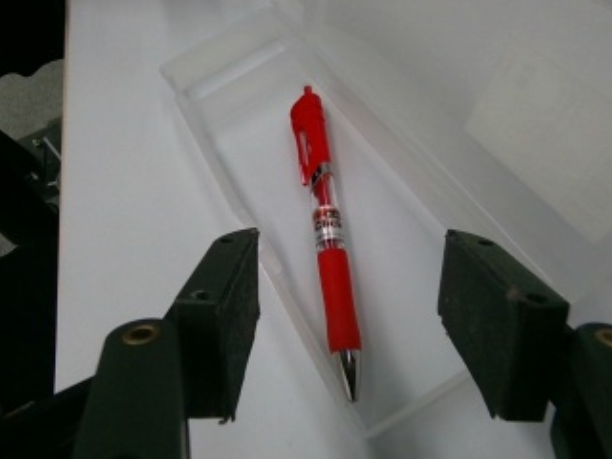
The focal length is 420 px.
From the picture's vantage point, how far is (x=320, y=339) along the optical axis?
156mm

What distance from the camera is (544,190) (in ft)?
0.39

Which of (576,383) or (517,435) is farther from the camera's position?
(517,435)

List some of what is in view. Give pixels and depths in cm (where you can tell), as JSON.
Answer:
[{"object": "red pen", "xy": [326, 230], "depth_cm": 16.5}, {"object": "clear plastic case", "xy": [526, 113]}]

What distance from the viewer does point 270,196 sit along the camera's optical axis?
19.3 cm

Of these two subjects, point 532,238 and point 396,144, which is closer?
point 532,238

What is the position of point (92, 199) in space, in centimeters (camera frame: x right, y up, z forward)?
(-11.4, 1.6, 22.3)

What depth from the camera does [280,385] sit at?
0.15 m

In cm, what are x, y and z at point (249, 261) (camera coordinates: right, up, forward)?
(-1.2, -0.7, 9.2)

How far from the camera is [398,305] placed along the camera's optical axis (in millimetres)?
155

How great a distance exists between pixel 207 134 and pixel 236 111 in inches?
0.79

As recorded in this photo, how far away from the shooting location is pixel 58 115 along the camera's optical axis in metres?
1.53

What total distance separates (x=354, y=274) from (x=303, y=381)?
0.147 ft

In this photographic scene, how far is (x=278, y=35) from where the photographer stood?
0.25 meters

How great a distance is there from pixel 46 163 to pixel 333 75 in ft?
4.63

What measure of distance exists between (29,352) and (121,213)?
148 millimetres

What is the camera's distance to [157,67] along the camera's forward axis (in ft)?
0.87

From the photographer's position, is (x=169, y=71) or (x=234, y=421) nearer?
(x=234, y=421)
